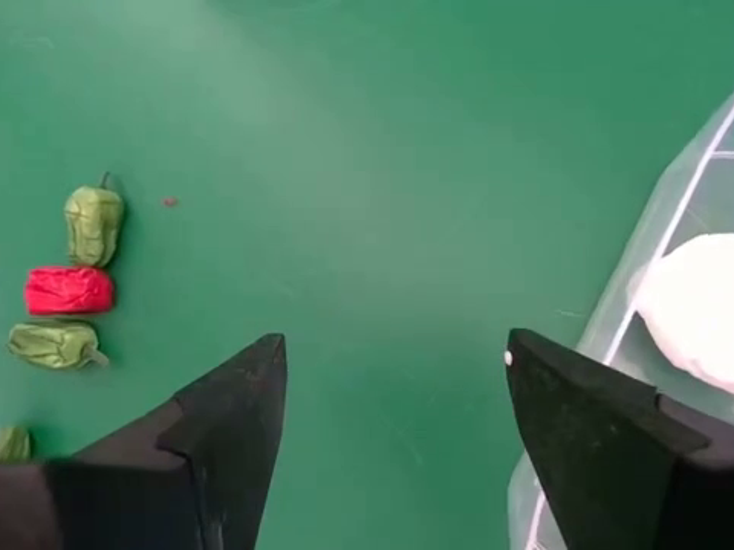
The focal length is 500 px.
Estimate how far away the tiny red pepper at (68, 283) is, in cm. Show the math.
True size: about 2.0 cm
Opposite edges: (68, 268), (68, 312)
Size in pixels = 312 - 268 = 44 px
Distance = focal length * true size / size in pixels = 500 * 2.0 / 44 = 22.7 cm
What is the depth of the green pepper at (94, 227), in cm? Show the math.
True size: about 3.5 cm
Opposite edges: (94, 188), (94, 265)
Size in pixels = 265 - 188 = 77 px
Distance = focal length * true size / size in pixels = 500 * 3.5 / 77 = 22.7 cm
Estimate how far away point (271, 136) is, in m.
0.23
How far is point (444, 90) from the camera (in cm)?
21.7
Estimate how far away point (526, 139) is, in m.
0.21
